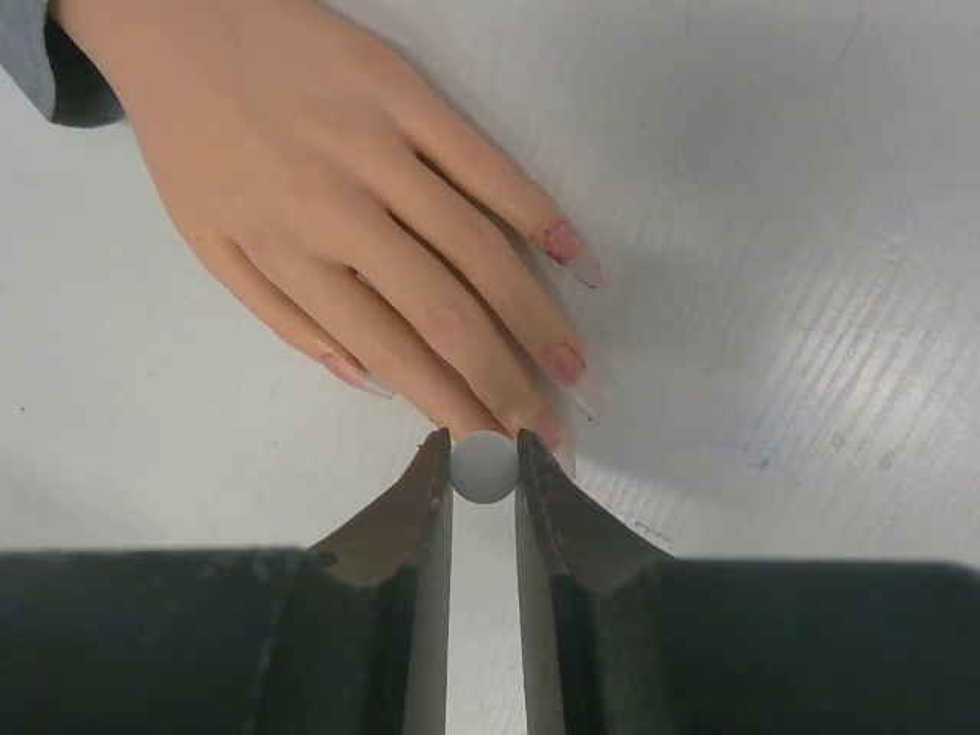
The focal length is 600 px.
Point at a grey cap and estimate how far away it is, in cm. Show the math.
Pixel: (486, 469)
Opposite edges: (483, 431), (483, 503)
Apparent size = 503 − 431 = 72 px
Real size ≈ 1.6 cm
Distance from the camera = focal length × real size ÷ apparent size = 600 × 1.6 ÷ 72 = 13.3 cm
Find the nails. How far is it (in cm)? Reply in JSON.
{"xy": [567, 363], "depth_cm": 16.2}
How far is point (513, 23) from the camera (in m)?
0.158
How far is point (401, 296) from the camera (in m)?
0.157
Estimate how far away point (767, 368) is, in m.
0.153
